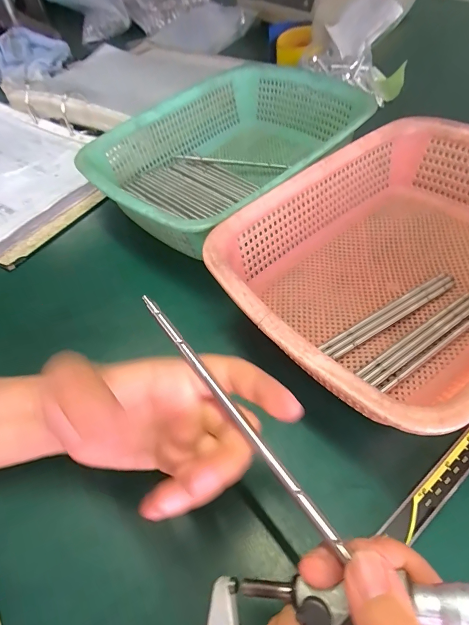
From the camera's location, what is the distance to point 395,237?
37.2 centimetres

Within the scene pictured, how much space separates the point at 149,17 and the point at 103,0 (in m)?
0.099

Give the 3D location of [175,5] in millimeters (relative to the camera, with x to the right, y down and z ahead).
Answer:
(-132, -689, 825)

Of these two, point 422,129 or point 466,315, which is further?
point 422,129

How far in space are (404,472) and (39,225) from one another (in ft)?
1.428

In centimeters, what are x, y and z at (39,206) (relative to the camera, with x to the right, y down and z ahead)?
(-22.7, -12.3, 42.8)

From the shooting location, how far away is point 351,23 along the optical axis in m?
0.599

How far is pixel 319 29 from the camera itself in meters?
0.603

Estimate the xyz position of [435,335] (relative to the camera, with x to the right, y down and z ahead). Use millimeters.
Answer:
(162, 19, 295)

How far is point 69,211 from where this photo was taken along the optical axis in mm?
444

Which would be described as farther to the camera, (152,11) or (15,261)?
(152,11)

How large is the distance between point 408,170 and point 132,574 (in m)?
0.432

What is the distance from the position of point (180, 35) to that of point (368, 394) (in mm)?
934

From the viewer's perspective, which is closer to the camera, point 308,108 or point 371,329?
point 371,329

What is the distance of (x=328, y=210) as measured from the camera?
37.1 cm

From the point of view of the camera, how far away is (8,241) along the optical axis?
15.75 inches

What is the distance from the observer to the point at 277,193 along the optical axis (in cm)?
32.4

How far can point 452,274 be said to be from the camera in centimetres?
33.9

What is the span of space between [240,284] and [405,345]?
5.62 inches

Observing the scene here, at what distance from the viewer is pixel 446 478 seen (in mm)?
236

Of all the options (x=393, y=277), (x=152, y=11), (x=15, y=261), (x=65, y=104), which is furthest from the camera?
(x=152, y=11)

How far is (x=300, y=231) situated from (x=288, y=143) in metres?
0.212

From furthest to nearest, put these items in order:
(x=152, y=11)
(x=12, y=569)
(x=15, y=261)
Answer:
1. (x=152, y=11)
2. (x=15, y=261)
3. (x=12, y=569)
